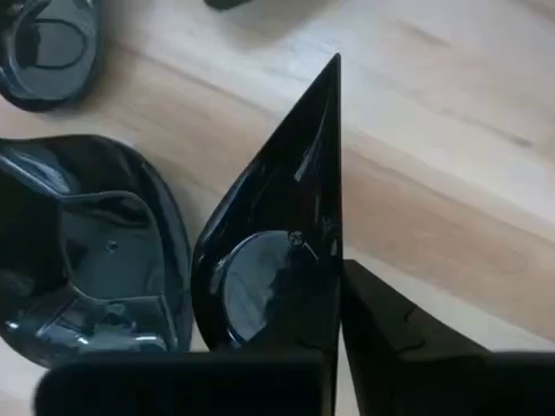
foreground pick, pixel [243, 156] vs pixel [325, 347] = pixel [325, 347]
pixel [305, 29] vs pixel [32, 373] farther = pixel [32, 373]
camera-to-pixel [79, 335] distance (centimetres) = 15.2
dist pixel [32, 373] to pixel [305, 29] (centimetres) = 18.9
pixel [243, 156] ↔ pixel [485, 266] distance (centimetres) = 10.7
pixel [81, 133] observed depth (centimetres) = 16.1
